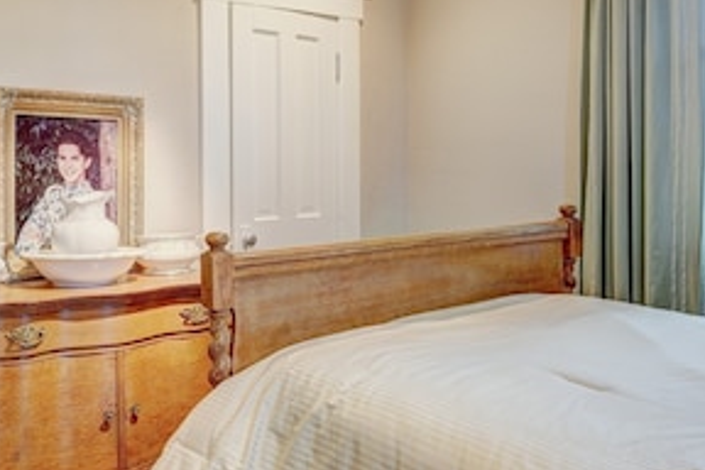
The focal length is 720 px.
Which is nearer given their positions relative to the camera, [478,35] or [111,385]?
[111,385]

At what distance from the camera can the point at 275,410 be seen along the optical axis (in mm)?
1615

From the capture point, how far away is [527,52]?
3359mm

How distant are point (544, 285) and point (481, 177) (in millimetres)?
1011

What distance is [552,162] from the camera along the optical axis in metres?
3.31

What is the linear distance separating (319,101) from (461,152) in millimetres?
767

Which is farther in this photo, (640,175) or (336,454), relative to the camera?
(640,175)

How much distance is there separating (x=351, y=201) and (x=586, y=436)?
8.01ft

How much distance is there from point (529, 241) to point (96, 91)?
5.66 feet

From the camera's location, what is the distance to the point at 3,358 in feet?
6.77

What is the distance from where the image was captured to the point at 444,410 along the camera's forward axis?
1406mm

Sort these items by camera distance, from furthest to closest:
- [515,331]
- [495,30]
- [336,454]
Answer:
[495,30] → [515,331] → [336,454]

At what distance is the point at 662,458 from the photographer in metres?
1.23

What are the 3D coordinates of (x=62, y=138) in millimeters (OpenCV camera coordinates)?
(-1115, -371, 2597)

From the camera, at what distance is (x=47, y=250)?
2.47m

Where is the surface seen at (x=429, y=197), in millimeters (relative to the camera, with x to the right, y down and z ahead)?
(382, -213, 3828)

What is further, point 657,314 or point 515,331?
point 657,314

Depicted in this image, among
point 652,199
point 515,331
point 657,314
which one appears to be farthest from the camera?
point 652,199

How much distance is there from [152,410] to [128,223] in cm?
77

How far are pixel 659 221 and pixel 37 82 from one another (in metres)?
2.41

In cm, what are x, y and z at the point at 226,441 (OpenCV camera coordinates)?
(-29, 46, 163)

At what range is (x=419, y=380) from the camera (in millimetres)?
1518

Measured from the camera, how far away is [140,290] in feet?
7.49
